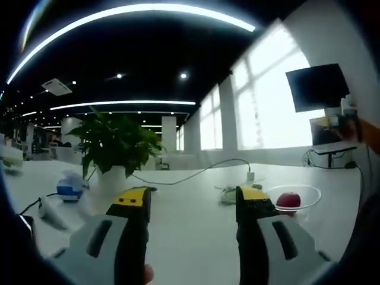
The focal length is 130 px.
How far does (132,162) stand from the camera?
0.384 meters

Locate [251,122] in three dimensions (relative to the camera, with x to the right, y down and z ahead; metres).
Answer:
(0.988, -0.224, 1.998)

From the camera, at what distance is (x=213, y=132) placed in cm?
357.2

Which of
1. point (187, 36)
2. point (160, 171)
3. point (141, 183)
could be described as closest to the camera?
point (141, 183)

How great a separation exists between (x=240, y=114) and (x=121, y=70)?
3114 mm

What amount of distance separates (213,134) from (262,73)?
2269 mm

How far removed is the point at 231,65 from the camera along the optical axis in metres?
2.520

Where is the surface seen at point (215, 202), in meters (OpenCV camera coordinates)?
(0.072, 0.228, 0.383)

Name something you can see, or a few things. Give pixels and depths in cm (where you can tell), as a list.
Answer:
- wall monitor [318, 87]
- red tomato [289, 200]: 20.4 cm
- potted plant [116, 146]: 32.8 cm
- white plug [252, 176]: 61.0 cm
- clear shallow container [309, 193]

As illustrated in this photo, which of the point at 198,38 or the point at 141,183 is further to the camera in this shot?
the point at 198,38

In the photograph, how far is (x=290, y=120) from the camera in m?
1.213

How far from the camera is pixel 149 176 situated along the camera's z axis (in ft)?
2.599

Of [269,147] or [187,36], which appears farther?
[187,36]

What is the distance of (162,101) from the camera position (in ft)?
13.584

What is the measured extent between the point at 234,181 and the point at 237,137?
1881 mm

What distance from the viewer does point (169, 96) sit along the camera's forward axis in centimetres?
413.7

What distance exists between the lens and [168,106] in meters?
4.976

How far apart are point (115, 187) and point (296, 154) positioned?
5.444 feet
